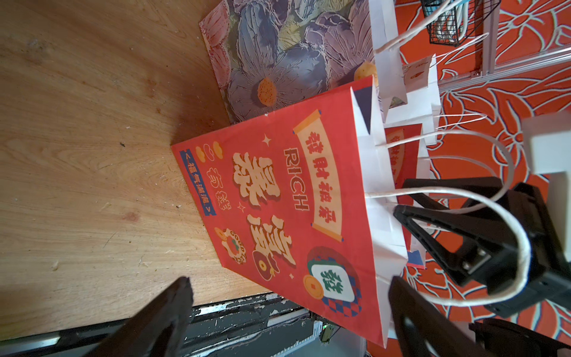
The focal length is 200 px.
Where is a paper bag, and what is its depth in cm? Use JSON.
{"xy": [278, 174], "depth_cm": 19.3}
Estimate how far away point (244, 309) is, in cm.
38.1
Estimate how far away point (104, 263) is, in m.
0.240
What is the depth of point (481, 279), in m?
0.197
